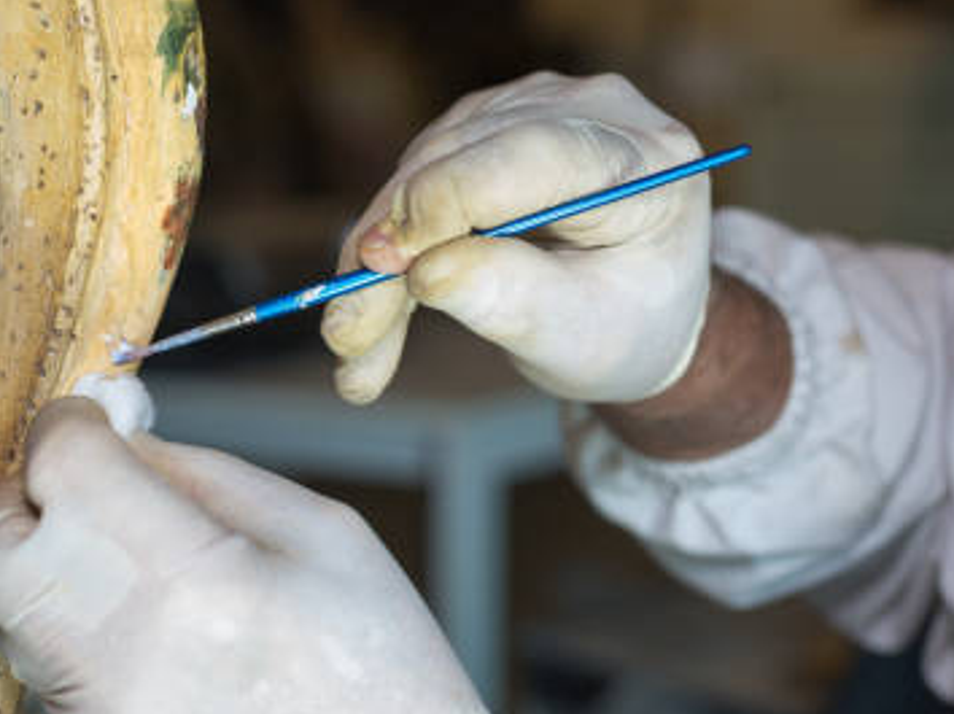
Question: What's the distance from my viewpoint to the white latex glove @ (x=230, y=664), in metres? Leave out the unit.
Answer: 0.689

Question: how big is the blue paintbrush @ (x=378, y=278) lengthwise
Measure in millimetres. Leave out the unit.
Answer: 188

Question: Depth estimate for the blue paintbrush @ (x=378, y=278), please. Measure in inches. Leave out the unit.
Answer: 30.1

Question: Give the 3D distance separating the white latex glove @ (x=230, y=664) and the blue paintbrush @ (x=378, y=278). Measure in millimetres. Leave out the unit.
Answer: 132

